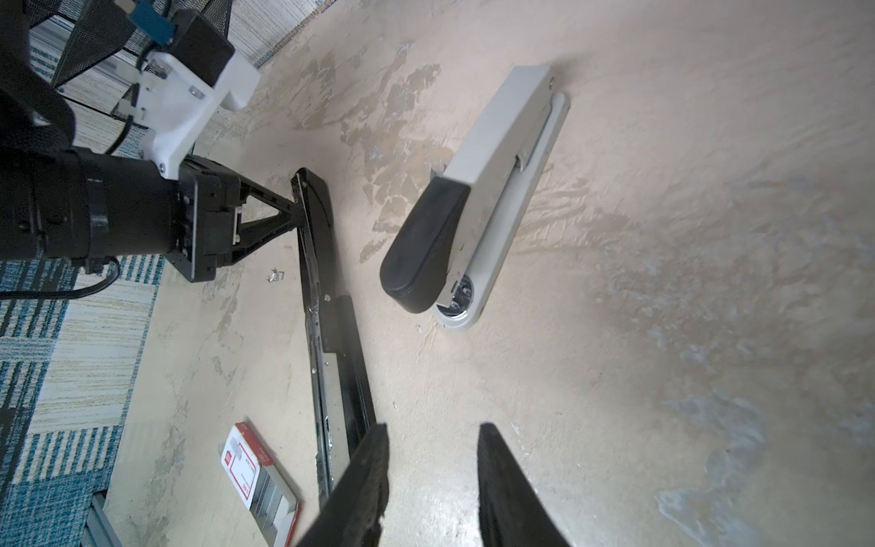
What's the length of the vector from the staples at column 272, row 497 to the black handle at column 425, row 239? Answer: About 26.0 cm.
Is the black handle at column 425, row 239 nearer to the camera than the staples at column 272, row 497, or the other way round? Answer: The black handle.
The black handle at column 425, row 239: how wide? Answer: About 2.8 cm.
